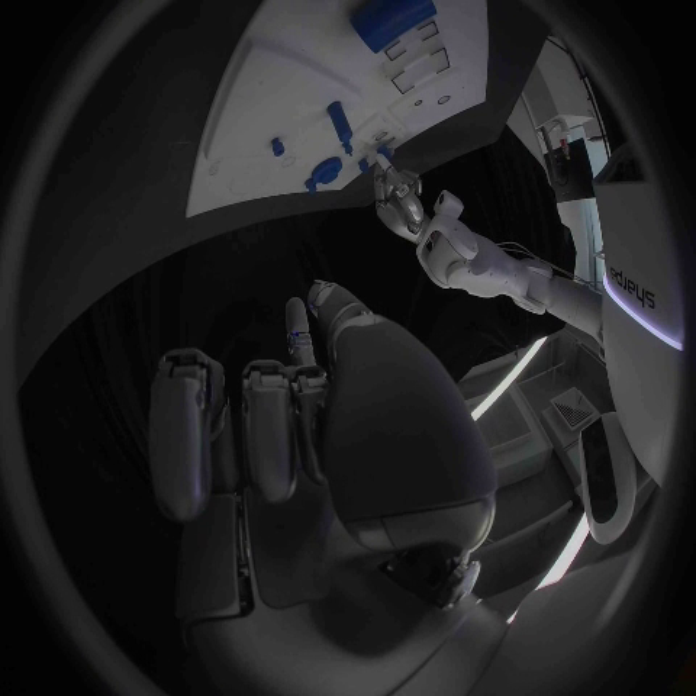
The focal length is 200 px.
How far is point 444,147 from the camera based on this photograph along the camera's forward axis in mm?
395

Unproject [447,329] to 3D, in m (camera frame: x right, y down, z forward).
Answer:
(0.596, -0.079, 1.023)

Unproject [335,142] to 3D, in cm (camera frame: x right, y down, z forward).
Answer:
(-1.2, -25.8, 24.3)

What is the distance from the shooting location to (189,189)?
0.165 metres

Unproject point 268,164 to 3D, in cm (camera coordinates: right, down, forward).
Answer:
(-10.3, -20.4, 21.4)

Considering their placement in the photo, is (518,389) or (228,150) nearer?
(228,150)

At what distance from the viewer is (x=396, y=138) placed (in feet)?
0.925

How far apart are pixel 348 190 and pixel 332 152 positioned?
254mm

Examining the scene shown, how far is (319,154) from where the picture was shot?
0.842 ft

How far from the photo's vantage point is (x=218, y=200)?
0.720ft

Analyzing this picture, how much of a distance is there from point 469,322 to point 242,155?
1217 millimetres

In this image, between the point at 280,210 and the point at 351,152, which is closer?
the point at 351,152

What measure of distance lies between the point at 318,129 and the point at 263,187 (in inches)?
4.98

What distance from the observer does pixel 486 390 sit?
239.1 cm

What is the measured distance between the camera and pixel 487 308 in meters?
0.971

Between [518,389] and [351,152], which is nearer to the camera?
[351,152]

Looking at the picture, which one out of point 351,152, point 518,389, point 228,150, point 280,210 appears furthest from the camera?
point 518,389

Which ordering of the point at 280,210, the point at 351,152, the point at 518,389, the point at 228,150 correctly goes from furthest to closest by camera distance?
the point at 518,389 > the point at 280,210 > the point at 351,152 > the point at 228,150

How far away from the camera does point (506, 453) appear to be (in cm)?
161.0

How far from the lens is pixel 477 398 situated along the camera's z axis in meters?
2.377

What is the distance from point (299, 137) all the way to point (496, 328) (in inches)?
53.26

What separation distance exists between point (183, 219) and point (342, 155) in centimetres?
28.4

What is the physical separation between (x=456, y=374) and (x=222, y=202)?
1.425m
